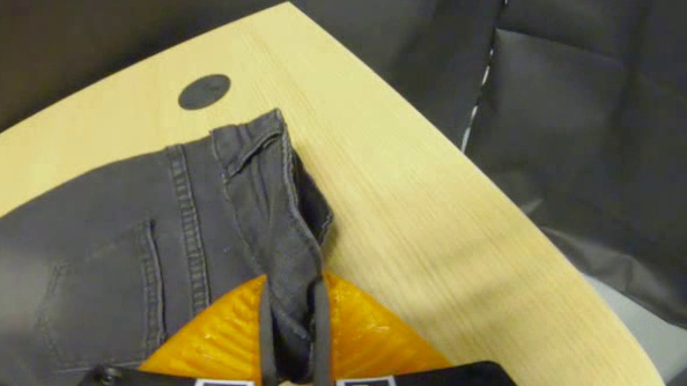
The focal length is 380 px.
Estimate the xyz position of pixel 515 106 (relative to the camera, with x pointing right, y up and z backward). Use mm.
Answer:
(342, 173, -651)

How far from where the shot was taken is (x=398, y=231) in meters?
0.199

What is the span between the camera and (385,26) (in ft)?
1.598

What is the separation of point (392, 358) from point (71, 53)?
0.496 m

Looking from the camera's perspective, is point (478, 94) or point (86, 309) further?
point (478, 94)

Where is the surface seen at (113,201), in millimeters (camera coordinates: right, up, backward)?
(-154, -13, -217)

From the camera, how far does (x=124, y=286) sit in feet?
0.561

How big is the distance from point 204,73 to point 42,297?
28.1 centimetres

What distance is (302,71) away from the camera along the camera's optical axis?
0.308 metres

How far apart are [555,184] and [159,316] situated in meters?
0.771

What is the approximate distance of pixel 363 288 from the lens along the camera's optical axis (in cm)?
18.2

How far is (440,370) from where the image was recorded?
0.077 m

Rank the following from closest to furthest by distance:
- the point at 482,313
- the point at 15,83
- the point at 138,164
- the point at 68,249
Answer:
the point at 482,313
the point at 68,249
the point at 138,164
the point at 15,83

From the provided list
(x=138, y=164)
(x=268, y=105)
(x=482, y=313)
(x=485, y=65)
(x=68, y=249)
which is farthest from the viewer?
(x=485, y=65)

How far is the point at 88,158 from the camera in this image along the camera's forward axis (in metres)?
0.276

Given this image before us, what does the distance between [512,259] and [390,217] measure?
7.3cm

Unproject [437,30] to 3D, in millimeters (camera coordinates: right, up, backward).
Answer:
(159, 283, -521)

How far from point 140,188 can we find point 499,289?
225 millimetres

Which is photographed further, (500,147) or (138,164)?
(500,147)

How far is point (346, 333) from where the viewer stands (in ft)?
0.336

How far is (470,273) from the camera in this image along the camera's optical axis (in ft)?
0.581

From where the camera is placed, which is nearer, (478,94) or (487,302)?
(487,302)

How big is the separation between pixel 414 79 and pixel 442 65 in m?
0.059
